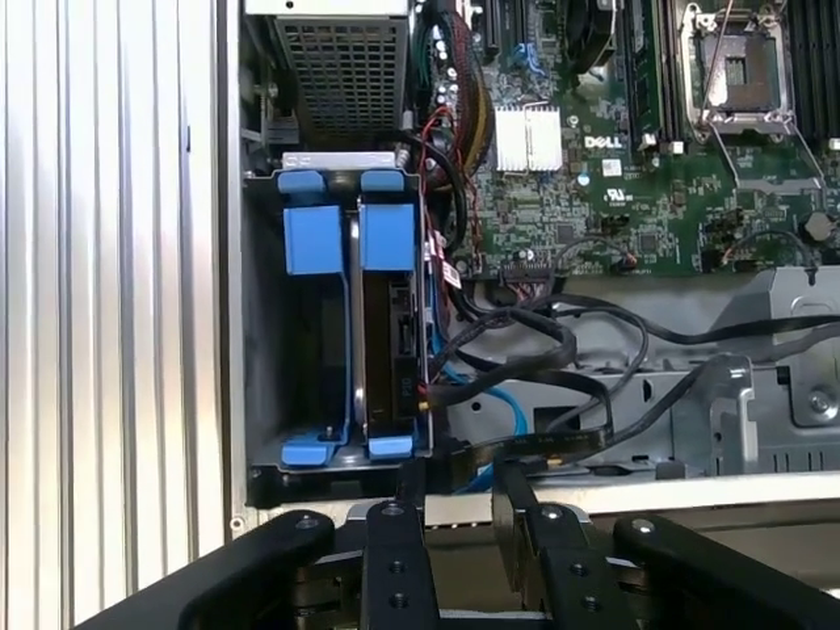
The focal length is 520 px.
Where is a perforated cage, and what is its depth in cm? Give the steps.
Location: (348, 62)
Opposite edges: (296, 78), (405, 76)
Size in the image = √((405 - 296)² + (78 - 76)²) = 109 px
Real size ≈ 5.1 cm
Distance = focal length × real size / size in the image = 520 × 5.1 / 109 = 24.3 cm
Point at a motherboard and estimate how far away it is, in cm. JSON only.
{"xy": [658, 177], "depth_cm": 35.8}
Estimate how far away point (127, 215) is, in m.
0.344
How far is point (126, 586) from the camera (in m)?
0.325
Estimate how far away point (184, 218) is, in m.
0.349
